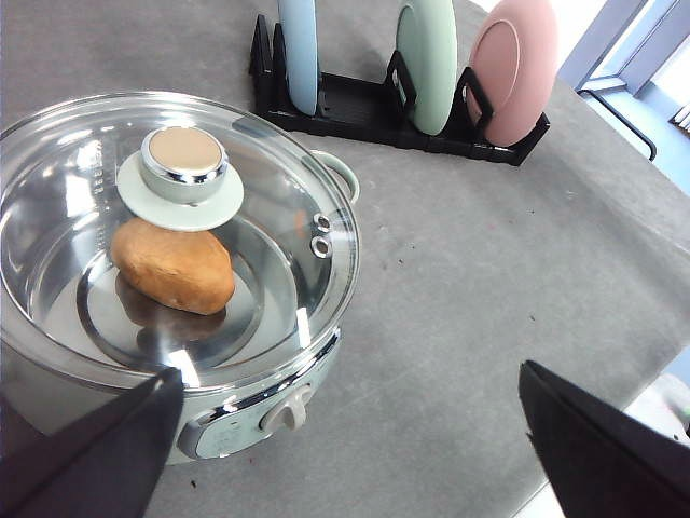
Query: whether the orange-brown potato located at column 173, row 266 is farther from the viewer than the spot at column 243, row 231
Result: No.
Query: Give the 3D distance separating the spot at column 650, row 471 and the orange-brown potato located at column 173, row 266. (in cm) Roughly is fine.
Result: approx 31 cm
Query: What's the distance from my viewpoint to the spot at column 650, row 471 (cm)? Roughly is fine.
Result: I'd estimate 8 cm.
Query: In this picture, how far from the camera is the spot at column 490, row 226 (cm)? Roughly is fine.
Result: About 65 cm from the camera.
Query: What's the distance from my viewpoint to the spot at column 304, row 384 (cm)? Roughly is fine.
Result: About 32 cm.
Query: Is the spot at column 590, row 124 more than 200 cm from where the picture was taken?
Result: No.
